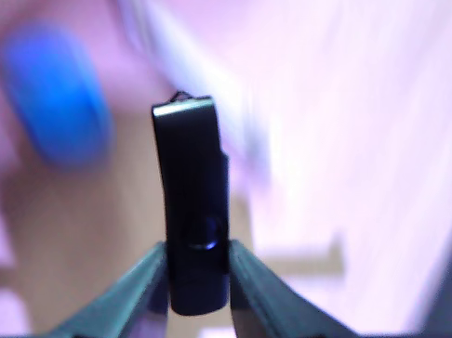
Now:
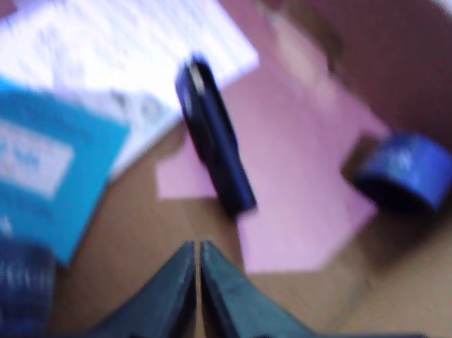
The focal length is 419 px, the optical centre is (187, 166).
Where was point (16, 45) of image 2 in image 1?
out of view
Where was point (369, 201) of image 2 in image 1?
out of view
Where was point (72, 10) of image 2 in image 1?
out of view
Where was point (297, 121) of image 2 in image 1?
out of view
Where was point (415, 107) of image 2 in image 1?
out of view
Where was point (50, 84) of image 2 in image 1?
out of view
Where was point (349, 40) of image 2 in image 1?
out of view
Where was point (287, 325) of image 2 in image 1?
on the gripper
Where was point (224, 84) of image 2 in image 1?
out of view
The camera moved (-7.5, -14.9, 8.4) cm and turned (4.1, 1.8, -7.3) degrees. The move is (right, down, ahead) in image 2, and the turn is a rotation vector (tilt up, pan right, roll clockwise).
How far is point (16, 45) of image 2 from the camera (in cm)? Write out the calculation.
Same point in image 1: out of view, so can't triangulate
Depth ~ 18.5 cm
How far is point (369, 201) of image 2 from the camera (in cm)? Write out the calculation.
Same point in image 1: out of view, so can't triangulate
Depth ~ 18.0 cm
